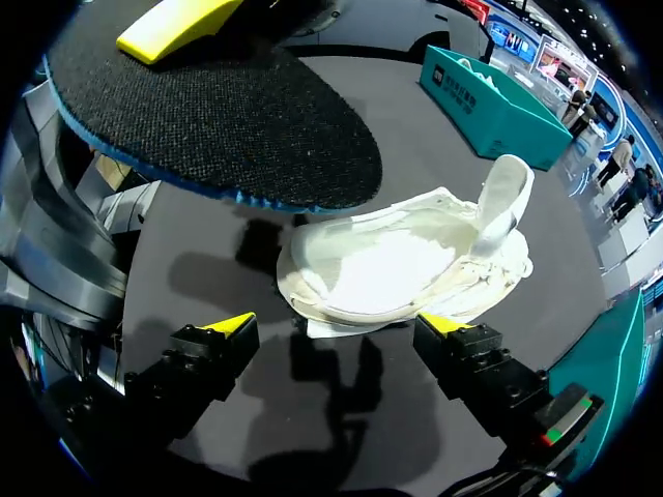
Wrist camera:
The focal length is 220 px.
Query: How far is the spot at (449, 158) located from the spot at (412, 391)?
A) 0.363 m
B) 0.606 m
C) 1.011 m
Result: A
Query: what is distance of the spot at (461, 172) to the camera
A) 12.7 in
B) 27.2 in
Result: A
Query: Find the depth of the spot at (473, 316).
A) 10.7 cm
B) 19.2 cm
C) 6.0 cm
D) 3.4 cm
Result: B
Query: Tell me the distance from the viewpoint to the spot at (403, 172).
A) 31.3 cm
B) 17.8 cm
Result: A
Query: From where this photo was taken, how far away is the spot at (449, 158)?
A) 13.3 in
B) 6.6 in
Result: A
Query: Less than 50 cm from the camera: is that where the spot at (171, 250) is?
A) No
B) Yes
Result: B
